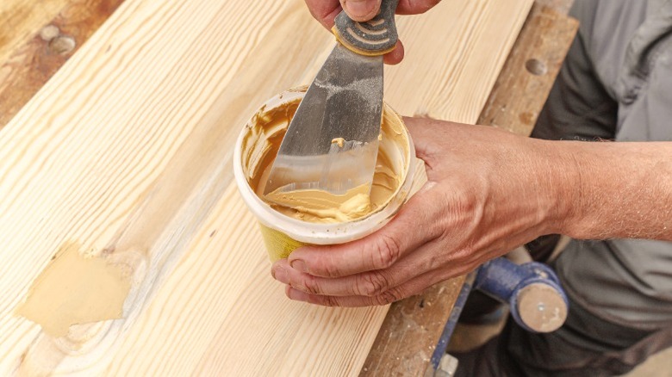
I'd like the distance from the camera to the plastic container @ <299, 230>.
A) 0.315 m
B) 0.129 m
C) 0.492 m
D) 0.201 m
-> C
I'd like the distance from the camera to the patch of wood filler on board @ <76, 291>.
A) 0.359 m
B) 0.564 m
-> B
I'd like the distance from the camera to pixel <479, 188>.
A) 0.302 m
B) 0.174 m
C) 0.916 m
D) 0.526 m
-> D
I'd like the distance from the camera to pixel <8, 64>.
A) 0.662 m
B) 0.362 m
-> A
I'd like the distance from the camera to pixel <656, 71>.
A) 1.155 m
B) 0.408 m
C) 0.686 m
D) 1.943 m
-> C
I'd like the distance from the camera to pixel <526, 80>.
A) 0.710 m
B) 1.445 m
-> A
